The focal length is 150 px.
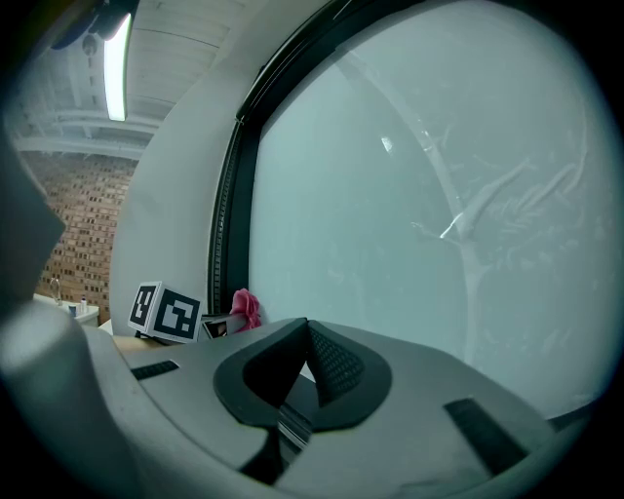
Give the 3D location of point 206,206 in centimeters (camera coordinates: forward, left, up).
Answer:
(38.9, 31.4, 12.6)

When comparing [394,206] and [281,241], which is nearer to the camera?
[394,206]

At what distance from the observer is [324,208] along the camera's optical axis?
198 mm

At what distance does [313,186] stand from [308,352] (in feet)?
0.697

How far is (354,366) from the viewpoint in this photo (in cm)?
5.7

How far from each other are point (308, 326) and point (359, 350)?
4.3 centimetres

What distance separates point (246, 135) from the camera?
43.4cm

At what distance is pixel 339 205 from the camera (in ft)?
0.588

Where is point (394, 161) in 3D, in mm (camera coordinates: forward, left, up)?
(130, -91, 91)

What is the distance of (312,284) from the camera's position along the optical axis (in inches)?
7.82

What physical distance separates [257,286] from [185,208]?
31.8 centimetres

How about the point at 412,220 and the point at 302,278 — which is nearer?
the point at 412,220

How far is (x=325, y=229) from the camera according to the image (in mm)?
193

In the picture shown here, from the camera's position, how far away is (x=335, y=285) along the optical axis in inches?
6.71

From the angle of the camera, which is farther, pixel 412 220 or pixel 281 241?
pixel 281 241

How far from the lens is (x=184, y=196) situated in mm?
349

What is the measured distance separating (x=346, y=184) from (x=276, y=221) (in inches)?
6.44

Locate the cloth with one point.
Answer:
(245, 309)
